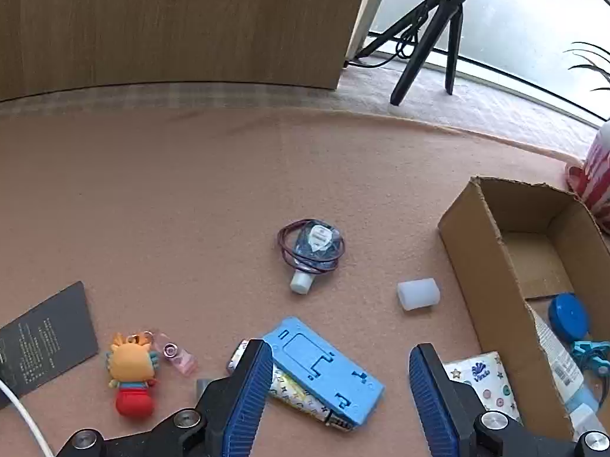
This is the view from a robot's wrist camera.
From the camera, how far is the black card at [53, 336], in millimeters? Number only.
169
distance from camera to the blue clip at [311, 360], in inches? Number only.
8
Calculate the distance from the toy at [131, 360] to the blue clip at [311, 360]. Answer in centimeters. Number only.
11
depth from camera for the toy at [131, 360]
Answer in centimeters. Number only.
17
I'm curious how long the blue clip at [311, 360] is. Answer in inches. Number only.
3
